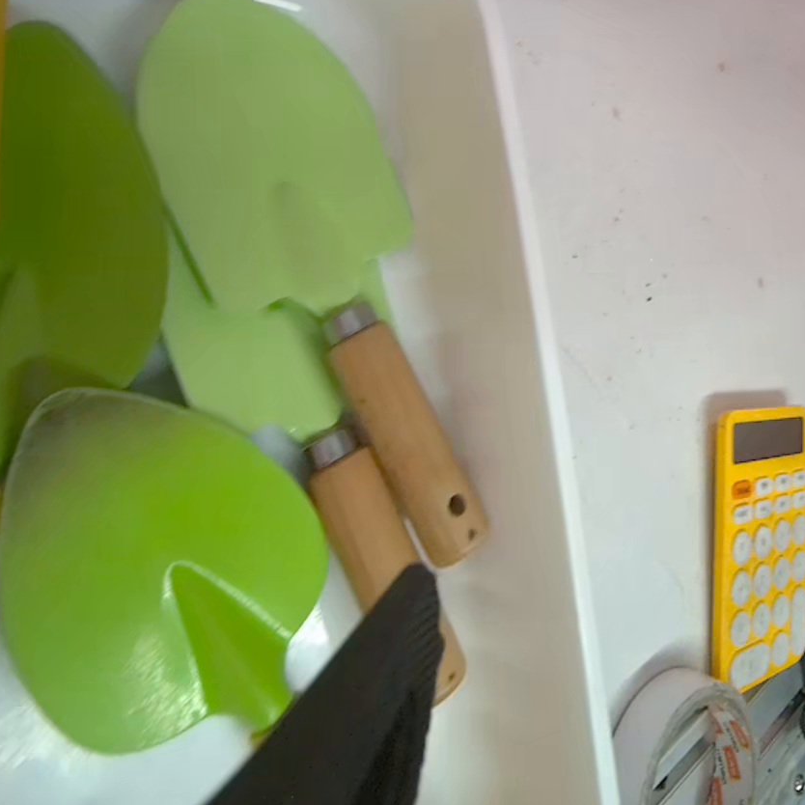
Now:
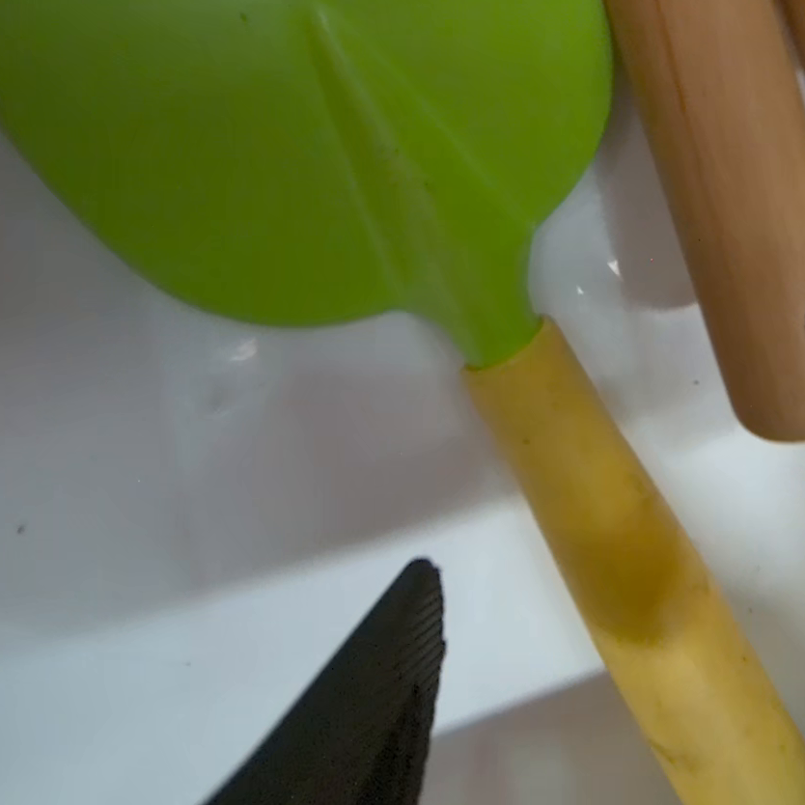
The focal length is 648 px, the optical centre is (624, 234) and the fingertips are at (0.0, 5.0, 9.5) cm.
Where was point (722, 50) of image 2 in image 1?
[377, 543]
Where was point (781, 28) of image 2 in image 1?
[403, 522]
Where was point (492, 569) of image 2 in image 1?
out of view
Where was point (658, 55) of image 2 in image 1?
[350, 549]
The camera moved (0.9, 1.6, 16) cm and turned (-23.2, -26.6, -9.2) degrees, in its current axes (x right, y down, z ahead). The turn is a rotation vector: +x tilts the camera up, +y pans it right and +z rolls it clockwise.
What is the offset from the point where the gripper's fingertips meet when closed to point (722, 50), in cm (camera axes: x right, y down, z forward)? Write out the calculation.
Match in image 1: (377, 543)
Lens distortion: small, but non-square pixels can throw off triangulation
Estimated depth ≈ 8.1 cm
Right of the camera = (x − centre x) × depth ÷ focal length = (722 − 624) × 8.1 ÷ 648 = 1.2 cm
Down from the camera = (y − centre y) × depth ÷ focal length = (50 − 234) × 8.1 ÷ 648 = -2.3 cm
Offset = (right, down, depth) − fingertips = (1.2, -2.3, 8.1) − (0.0, 5.0, 9.5) = (1.2, -7.3, -1.4) cm
Between the fingers? no
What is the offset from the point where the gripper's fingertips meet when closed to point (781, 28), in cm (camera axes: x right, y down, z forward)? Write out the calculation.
Match in image 1: (403, 522)
Lens distortion: small, but non-square pixels can throw off triangulation
Estimated depth ≈ 8.6 cm
Right of the camera = (x − centre x) × depth ÷ focal length = (781 − 624) × 8.6 ÷ 648 = 2.1 cm
Down from the camera = (y − centre y) × depth ÷ focal length = (28 − 234) × 8.6 ÷ 648 = -2.7 cm
Offset = (right, down, depth) − fingertips = (2.1, -2.7, 8.6) − (0.0, 5.0, 9.5) = (2.1, -7.7, -0.9) cm
Between the fingers? no
